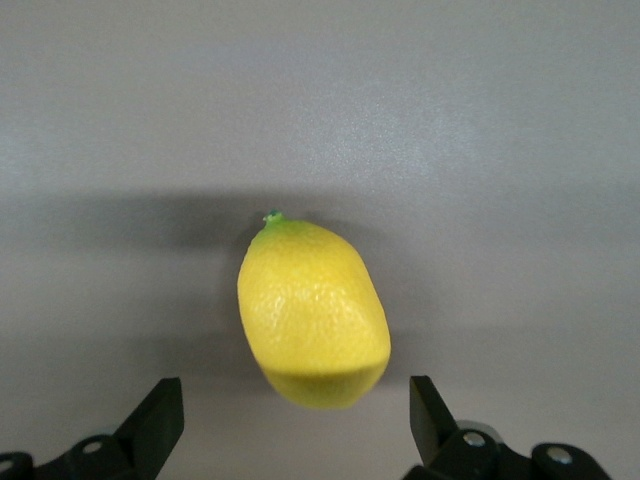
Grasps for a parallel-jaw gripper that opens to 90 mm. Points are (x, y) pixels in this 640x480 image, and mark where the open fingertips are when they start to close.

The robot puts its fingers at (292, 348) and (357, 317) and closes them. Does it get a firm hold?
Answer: No

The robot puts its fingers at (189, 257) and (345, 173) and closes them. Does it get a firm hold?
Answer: No

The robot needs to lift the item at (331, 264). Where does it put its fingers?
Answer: [[227, 333], [392, 269]]

